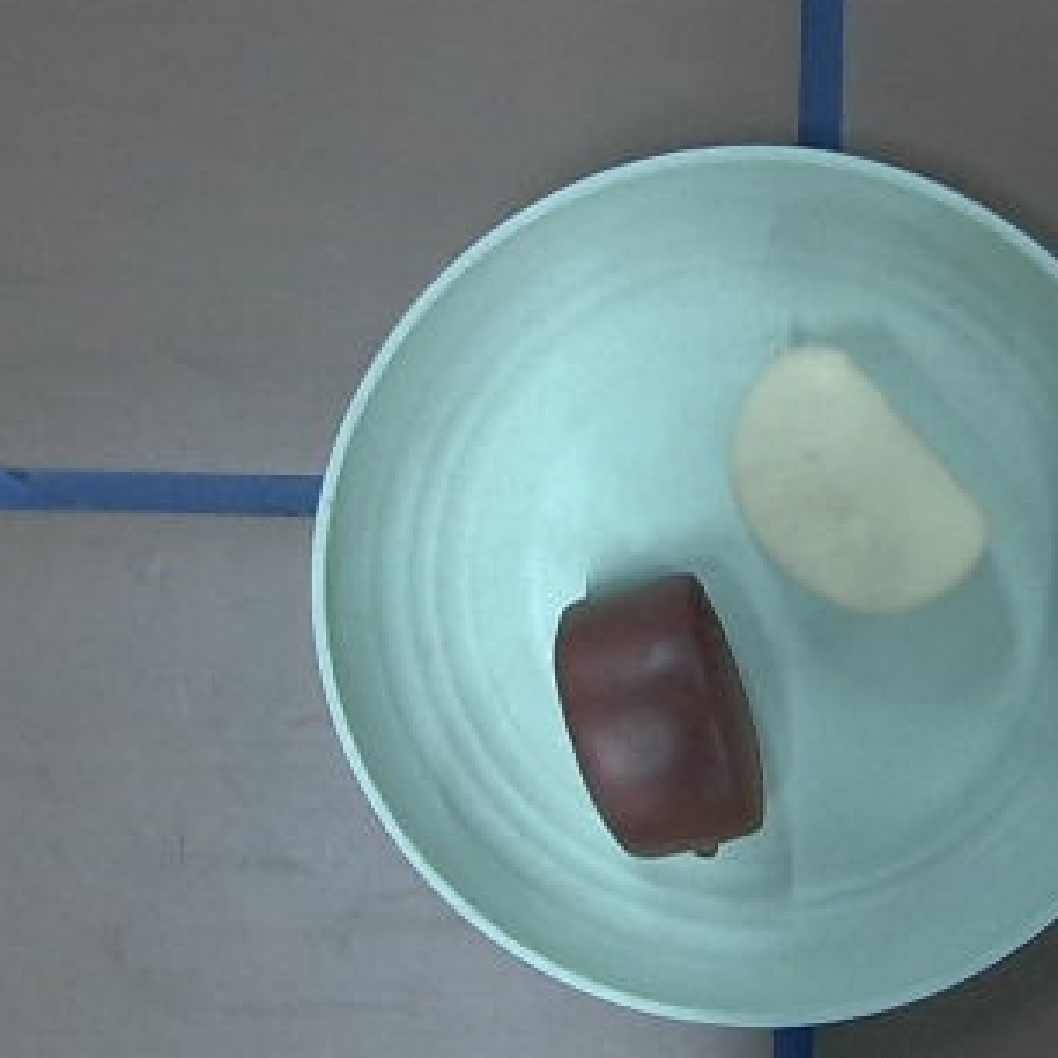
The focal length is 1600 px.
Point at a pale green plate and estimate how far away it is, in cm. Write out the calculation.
Pixel: (969, 751)
Edge pixels: (759, 147), (759, 1021)
Span in the image = 1021 − 147 = 874 px
Physical span ≈ 20.0 cm
Distance = focal length × physical span / span in the image = 1600 × 20.0 / 874 = 36.6 cm
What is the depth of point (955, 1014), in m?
0.40
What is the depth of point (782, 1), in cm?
36.9
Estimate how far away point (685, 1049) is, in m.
0.40
